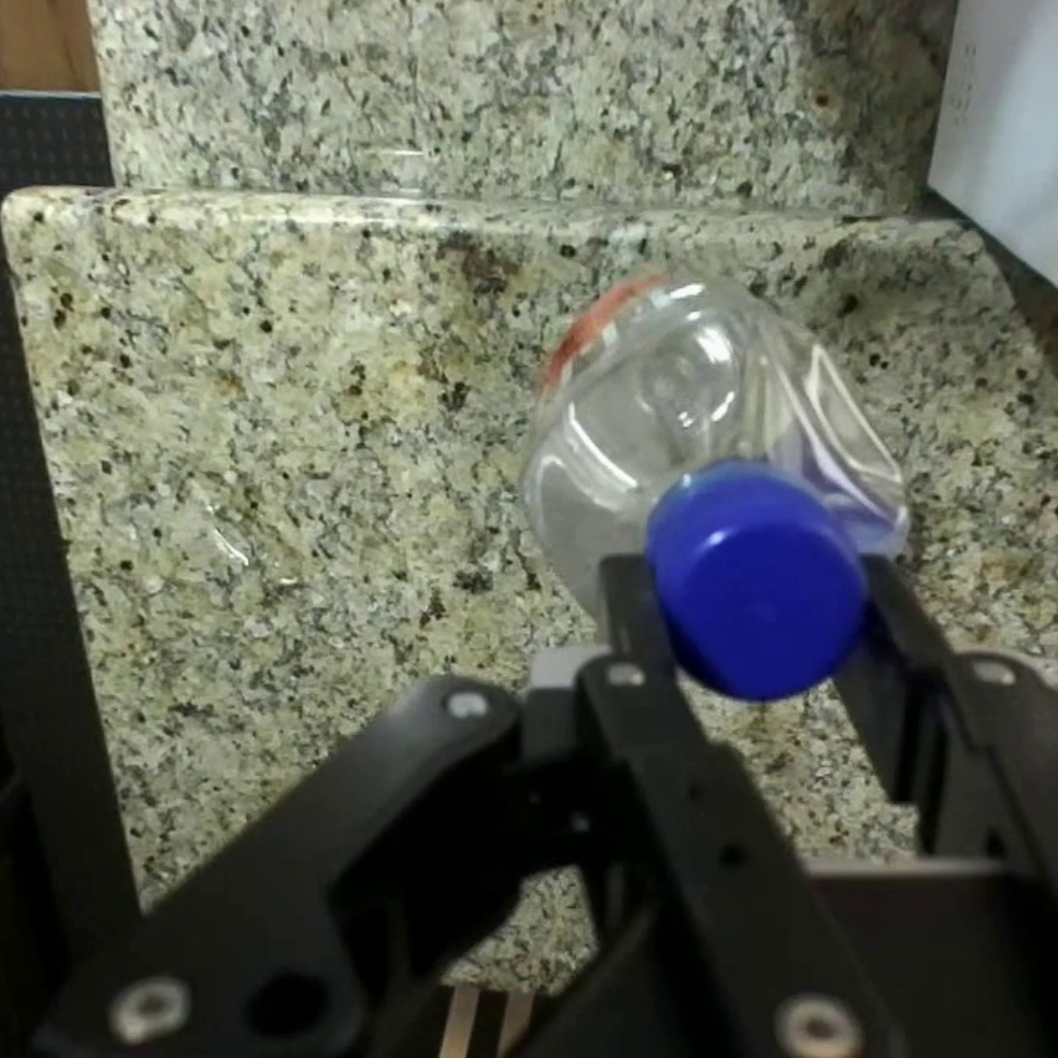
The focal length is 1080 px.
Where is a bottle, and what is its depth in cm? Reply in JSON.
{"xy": [711, 465], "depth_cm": 17.4}
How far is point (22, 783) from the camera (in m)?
1.909
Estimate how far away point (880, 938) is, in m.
0.089
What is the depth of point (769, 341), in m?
0.200
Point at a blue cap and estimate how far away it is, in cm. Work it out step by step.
Location: (751, 556)
Opposite edges: (721, 462), (796, 693)
Size in the image = sqrt((796 - 721)**2 + (693 - 462)**2) = 243 px
Real size ~ 3.8 cm
Depth = focal length * real size / size in the image = 1080 * 3.8 / 243 = 16.9 cm
